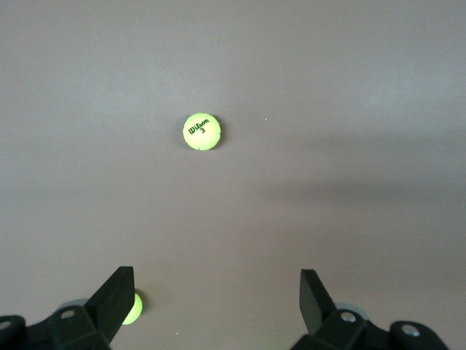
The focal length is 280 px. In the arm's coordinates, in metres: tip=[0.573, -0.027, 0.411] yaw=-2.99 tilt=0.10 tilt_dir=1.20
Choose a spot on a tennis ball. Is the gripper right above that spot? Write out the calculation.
Tennis ball: at (201, 130)
Where the gripper would land: (240, 173)
Offset right in the image ≈ -0.064 m
Offset up in the image ≈ 0.088 m
Image right, in the arm's axes = (cos(yaw), sin(yaw)) = (cos(-2.99), sin(-2.99)) = (-0.989, -0.151)
Image up, in the arm's axes = (-sin(yaw), cos(yaw)) = (0.151, -0.989)
Move = offset right * image right + offset up * image up = -0.064 * (-0.989, -0.151) + 0.088 * (0.151, -0.989) = (0.077, -0.077) m
New position = tip + move = (0.573, -0.027) + (0.077, -0.077) = (0.650, -0.104) m
Distance to move = sqrt(0.077^2 + (-0.077)^2) = 0.109 m
Lined up (within 0.02 m)? 0.109 >= 0.02, so no
